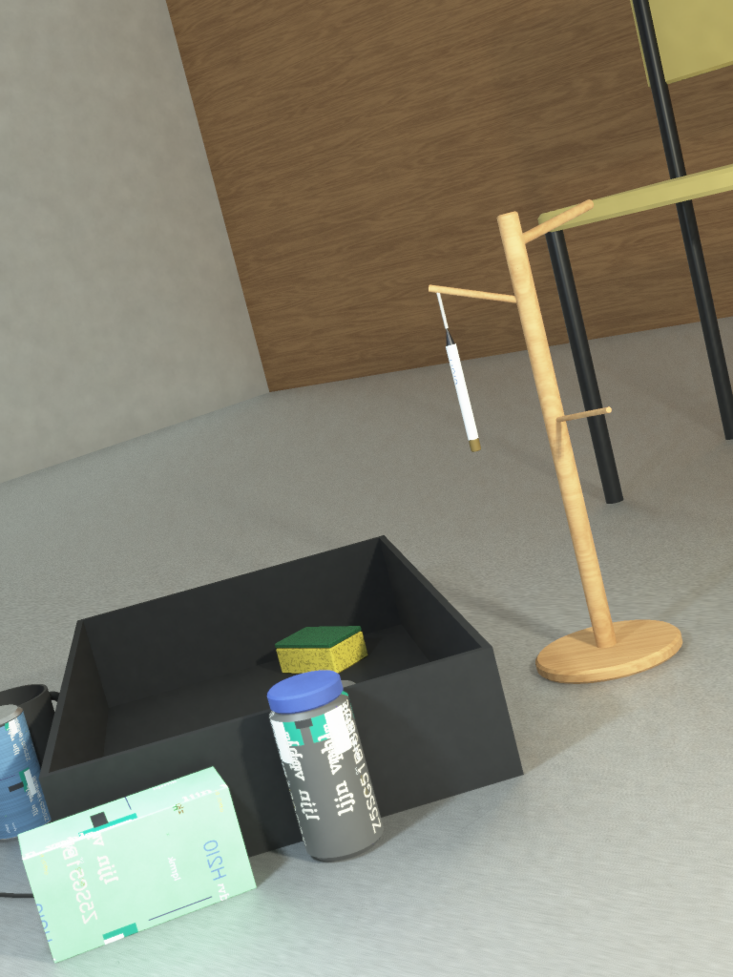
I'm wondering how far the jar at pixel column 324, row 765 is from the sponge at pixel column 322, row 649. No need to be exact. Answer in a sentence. The real-world distance between the sponge at pixel column 322, row 649 and the jar at pixel column 324, row 765 is approximately 0.5 m.
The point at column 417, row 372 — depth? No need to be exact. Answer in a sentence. The camera sees the point at column 417, row 372 at a depth of 5.1 m.
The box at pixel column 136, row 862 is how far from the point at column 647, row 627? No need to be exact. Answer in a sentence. As the crow flies, the point at column 647, row 627 to the box at pixel column 136, row 862 is 0.6 m.
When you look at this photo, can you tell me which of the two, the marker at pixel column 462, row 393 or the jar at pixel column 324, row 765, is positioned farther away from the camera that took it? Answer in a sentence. Of the marker at pixel column 462, row 393 and the jar at pixel column 324, row 765, the camera is farther from the marker.
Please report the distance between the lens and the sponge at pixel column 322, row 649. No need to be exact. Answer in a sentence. The z-distance from the camera to the sponge at pixel column 322, row 649 is 1.7 m.
